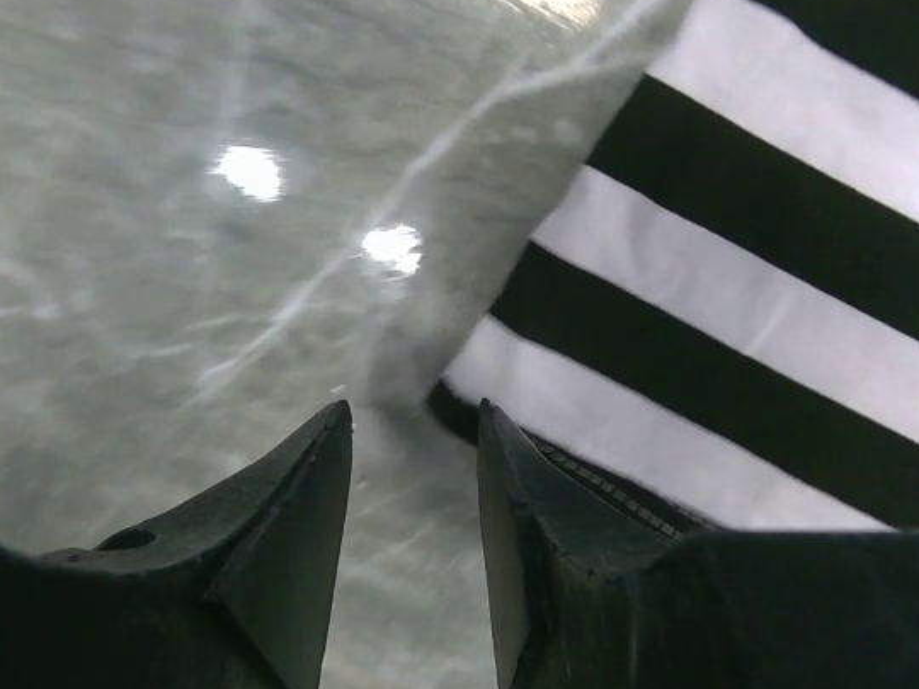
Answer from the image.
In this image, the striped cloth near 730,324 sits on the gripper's right.
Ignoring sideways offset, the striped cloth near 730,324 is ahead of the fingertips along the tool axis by 0.014m.
